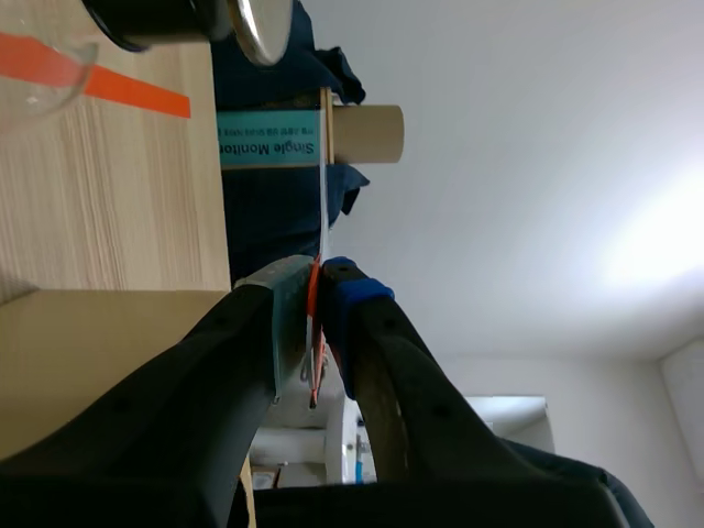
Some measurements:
Operator: how about pixel 64,333, is it farther than 40 centimetres from the camera
Robot: No.
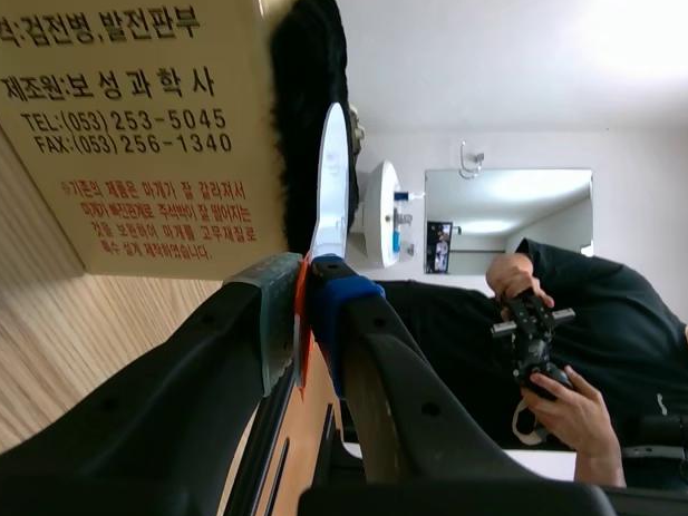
Operator: how about pixel 429,21, is it farther than 79 centimetres from the camera
Robot: Yes.
